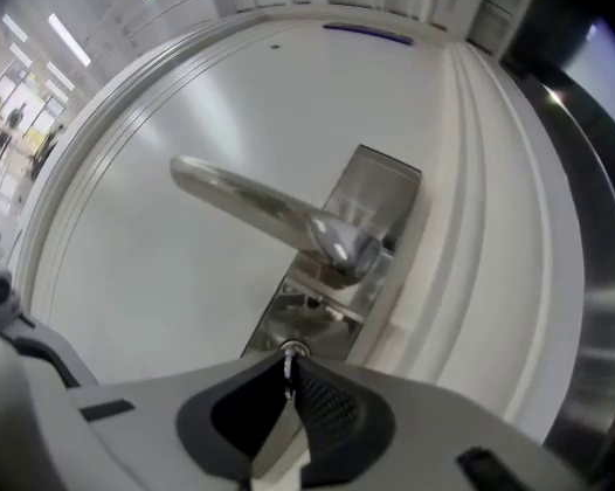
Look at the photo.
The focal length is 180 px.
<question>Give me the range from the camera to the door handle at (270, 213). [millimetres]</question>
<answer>~78 mm.</answer>
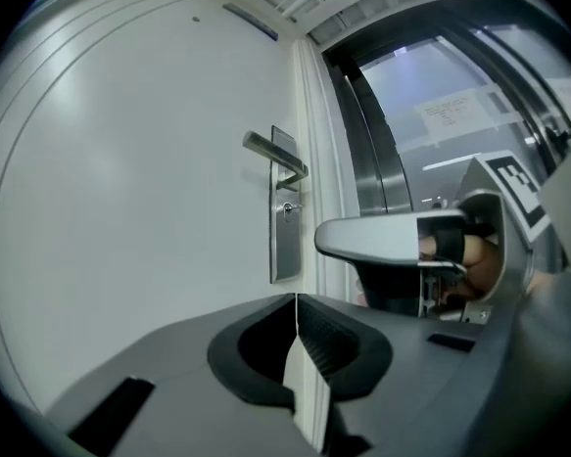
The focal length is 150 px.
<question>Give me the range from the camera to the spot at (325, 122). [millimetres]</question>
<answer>~378 mm.</answer>
